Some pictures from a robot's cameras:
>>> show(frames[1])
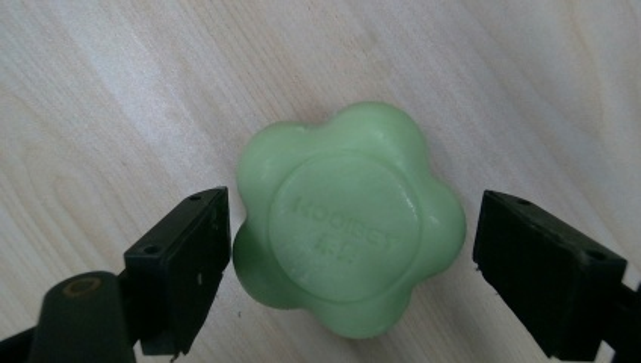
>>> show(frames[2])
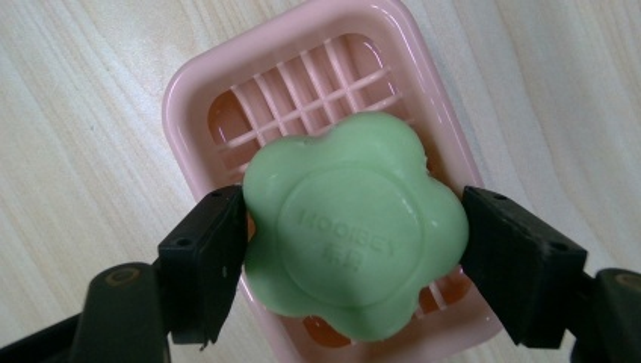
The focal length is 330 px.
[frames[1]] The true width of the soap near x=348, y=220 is 0.057 m.
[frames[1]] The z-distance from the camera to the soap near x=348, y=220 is 0.081 m.
